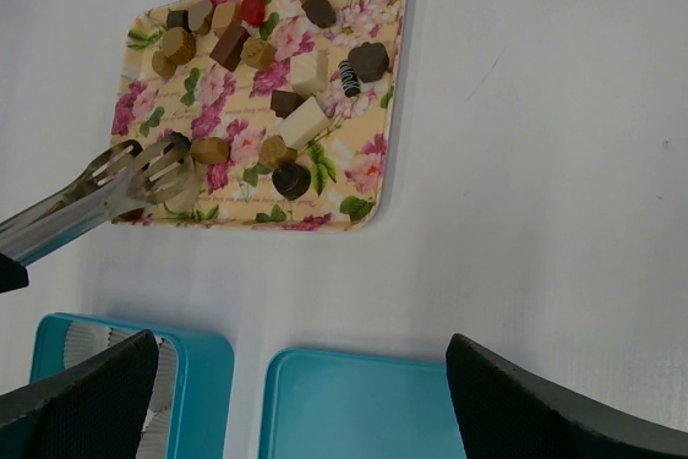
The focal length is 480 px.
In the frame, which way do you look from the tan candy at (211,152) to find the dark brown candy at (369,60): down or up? Up
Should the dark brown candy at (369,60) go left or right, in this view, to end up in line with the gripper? Left
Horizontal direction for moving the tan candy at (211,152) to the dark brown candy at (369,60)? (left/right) Right
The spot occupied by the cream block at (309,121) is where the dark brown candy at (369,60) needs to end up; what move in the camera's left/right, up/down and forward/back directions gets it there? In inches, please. 1.6 inches to the left, 1.4 inches down, 0.7 inches forward
